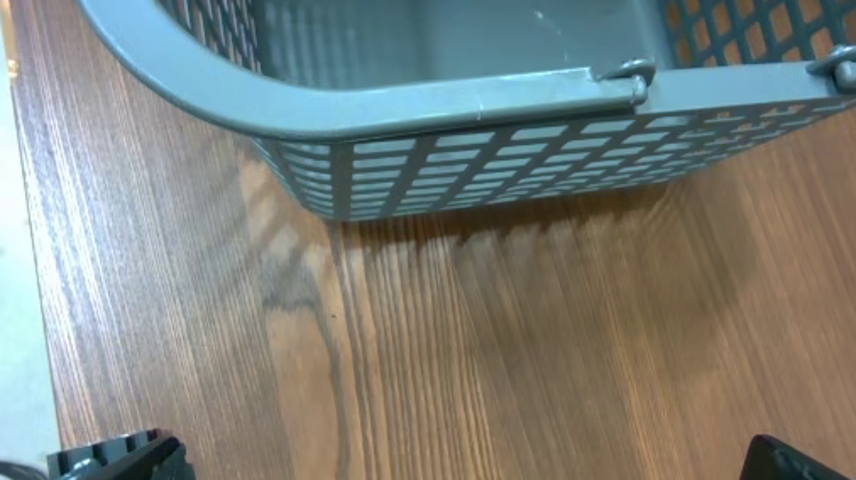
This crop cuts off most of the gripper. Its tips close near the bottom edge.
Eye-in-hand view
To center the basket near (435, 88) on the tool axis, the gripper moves 1 centimeter to the left and 5 centimeters up.
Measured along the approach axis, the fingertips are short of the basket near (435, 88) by 11 centimeters.
